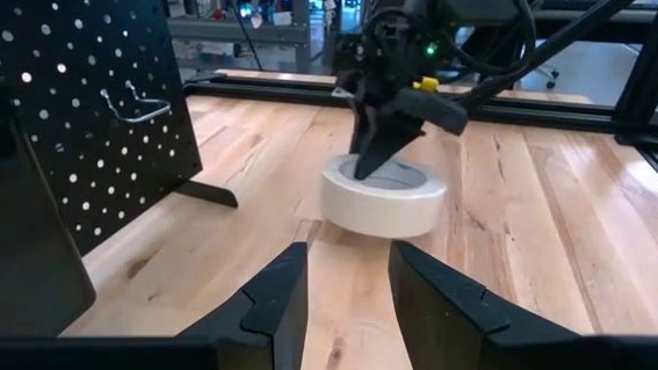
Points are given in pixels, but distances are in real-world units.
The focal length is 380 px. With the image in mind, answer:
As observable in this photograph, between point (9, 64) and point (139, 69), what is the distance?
4.10 inches

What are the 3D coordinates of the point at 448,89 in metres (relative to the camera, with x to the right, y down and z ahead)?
(0.211, -0.168, 0.679)

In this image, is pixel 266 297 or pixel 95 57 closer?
pixel 266 297

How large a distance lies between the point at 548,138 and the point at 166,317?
0.542 meters

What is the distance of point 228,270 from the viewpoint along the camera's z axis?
0.315m

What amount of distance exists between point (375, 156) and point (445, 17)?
0.130 meters

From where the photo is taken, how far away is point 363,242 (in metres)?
0.350

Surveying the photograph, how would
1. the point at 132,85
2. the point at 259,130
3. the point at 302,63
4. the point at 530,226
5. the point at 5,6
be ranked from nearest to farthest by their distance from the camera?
the point at 5,6, the point at 132,85, the point at 530,226, the point at 259,130, the point at 302,63

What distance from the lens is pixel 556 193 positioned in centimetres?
42.6

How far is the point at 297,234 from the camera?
1.176 ft

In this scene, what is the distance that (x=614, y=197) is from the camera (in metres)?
0.417

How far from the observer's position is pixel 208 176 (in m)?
0.452

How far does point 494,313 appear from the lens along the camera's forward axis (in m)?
0.065

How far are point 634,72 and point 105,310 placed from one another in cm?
70.1

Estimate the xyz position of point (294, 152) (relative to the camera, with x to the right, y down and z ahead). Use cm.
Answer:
(-4.8, -4.4, 51.0)

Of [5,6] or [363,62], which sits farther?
[363,62]

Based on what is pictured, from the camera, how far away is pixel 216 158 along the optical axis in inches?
19.35

